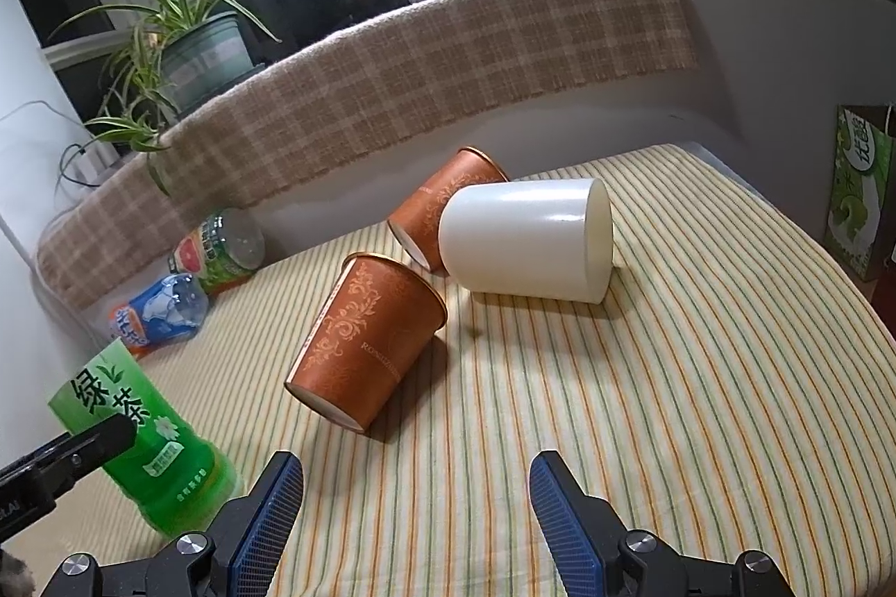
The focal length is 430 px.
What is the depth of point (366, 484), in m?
0.216
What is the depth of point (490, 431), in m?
0.211
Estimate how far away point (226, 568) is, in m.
0.068
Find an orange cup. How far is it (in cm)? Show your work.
Pixel: (380, 316)
Edges: (321, 310), (406, 372)
Apparent size = sqrt((406 - 321)^2 + (372 - 310)^2) = 105 px
True size: about 5.7 cm
Depth = focal length * true size / apparent size = 430 * 5.7 / 105 = 23.3 cm
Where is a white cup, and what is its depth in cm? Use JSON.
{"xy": [534, 237], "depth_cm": 21.4}
